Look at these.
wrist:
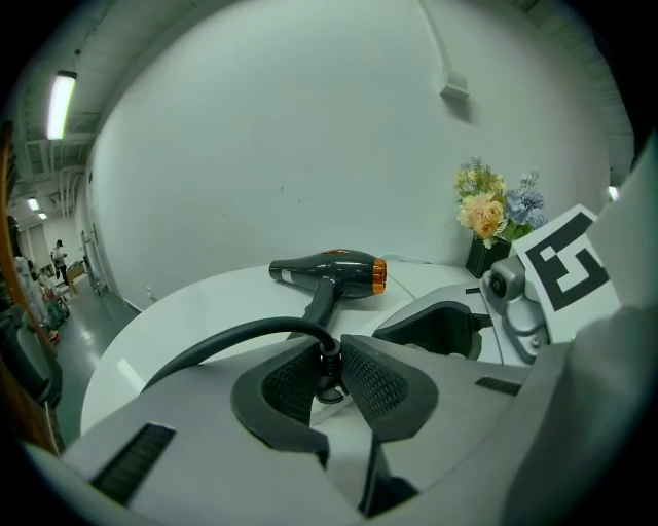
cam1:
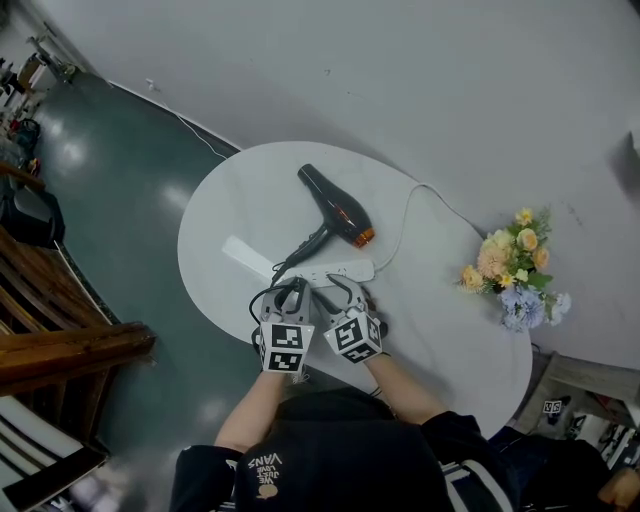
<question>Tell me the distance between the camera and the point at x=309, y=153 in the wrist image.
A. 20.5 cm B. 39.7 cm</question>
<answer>B</answer>
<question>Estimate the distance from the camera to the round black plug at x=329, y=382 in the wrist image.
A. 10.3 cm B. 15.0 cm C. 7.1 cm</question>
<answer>A</answer>
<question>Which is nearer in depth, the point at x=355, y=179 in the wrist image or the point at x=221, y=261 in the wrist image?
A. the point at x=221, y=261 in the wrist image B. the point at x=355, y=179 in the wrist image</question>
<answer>B</answer>
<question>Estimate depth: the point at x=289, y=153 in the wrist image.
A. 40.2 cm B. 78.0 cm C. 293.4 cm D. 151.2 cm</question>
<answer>A</answer>
